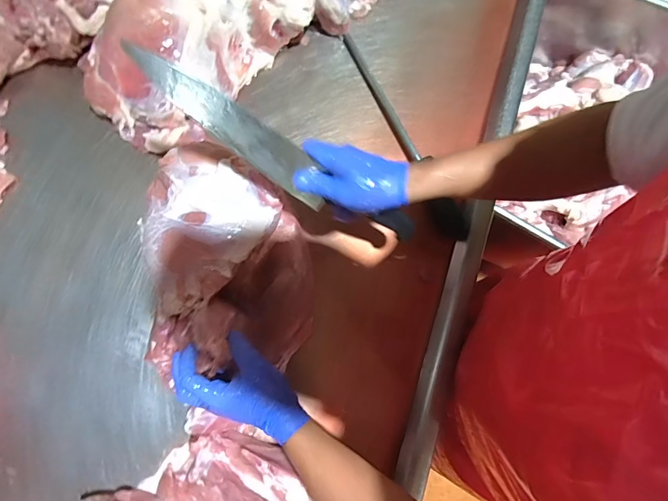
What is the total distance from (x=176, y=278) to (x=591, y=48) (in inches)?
48.48

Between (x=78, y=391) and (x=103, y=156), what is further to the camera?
(x=103, y=156)

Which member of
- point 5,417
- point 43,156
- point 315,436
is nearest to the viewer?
point 315,436

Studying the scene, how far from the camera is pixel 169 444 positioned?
491 millimetres

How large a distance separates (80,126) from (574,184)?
27.22 inches

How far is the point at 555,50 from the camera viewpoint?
1077 mm

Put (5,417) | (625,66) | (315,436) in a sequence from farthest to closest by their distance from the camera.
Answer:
(625,66), (5,417), (315,436)

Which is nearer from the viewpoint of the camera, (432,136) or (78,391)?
(78,391)

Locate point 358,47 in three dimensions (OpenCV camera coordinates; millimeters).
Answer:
(42, -339, 629)

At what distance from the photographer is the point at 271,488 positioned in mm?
443

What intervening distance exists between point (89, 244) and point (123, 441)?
279 mm

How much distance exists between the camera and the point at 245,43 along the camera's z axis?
23.70 inches

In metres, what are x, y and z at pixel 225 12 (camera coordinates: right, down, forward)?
(-0.164, -0.358, 0.566)

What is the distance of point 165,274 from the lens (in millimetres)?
467

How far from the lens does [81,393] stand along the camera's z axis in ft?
1.653

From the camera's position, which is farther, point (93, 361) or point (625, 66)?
point (625, 66)

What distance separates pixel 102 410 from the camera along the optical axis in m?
0.502

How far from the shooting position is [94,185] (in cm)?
56.8

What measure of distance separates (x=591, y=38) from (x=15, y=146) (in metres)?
1.351

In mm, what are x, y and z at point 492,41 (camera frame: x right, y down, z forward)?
(276, -363, 653)

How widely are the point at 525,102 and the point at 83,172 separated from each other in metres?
0.987

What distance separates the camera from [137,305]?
53.2 cm

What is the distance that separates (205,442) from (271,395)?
0.137 metres
